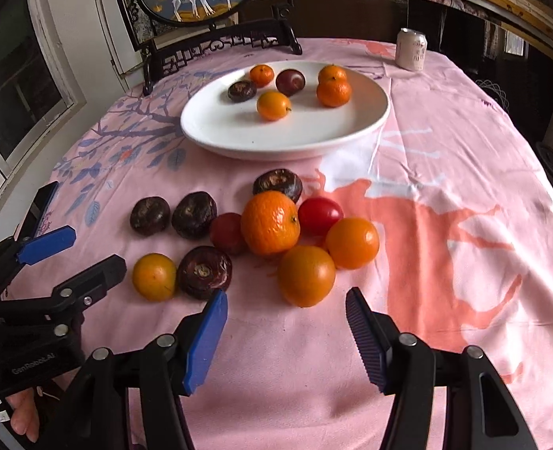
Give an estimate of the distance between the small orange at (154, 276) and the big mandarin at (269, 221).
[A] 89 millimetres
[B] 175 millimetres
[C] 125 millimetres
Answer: A
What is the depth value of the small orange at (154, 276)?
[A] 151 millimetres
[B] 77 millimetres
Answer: A
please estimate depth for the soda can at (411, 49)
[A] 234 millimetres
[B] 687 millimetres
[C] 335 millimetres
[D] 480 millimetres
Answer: C
